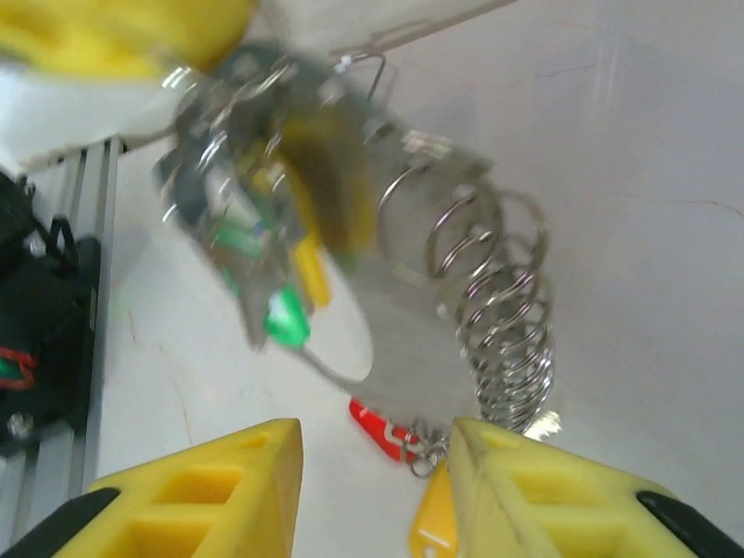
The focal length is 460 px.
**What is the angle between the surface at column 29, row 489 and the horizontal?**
1 deg

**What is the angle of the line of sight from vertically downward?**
44 deg

